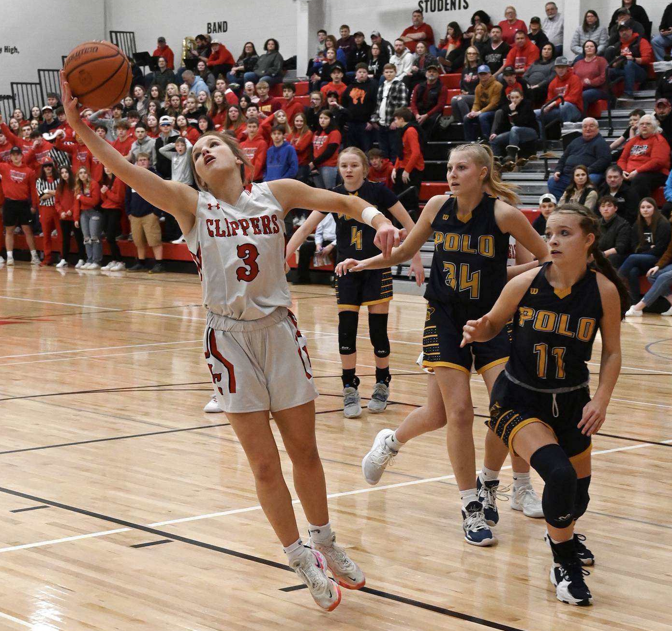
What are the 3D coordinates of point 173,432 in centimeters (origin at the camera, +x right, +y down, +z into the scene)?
(-103, 74, 657)

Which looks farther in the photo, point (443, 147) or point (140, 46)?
point (140, 46)

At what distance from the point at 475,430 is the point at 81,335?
551 cm

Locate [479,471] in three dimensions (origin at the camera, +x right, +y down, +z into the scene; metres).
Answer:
(0.80, 0.87, 5.76)

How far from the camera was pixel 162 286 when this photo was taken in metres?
15.9

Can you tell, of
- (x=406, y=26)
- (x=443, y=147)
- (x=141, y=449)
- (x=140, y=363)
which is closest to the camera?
(x=141, y=449)

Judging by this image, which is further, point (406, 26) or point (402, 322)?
point (406, 26)

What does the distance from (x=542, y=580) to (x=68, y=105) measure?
248cm

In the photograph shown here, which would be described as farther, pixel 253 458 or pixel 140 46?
pixel 140 46

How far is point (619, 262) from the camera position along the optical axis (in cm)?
1274

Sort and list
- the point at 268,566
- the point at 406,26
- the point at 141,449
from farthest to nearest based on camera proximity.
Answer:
1. the point at 406,26
2. the point at 141,449
3. the point at 268,566

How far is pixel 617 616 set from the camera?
3.64 metres

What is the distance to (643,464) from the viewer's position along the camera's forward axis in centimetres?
586

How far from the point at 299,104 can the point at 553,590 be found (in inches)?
591

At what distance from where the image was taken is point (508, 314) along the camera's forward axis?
4.10 metres

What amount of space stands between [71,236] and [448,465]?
50.4 feet

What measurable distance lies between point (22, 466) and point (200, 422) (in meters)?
1.48

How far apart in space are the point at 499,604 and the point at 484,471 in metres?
1.09

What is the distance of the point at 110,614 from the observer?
358 cm

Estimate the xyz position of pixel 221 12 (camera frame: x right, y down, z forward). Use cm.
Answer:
(-278, -738, 2515)

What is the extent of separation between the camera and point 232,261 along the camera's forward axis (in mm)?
3584

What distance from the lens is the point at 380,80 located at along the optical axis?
1815cm

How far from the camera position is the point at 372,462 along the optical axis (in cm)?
519
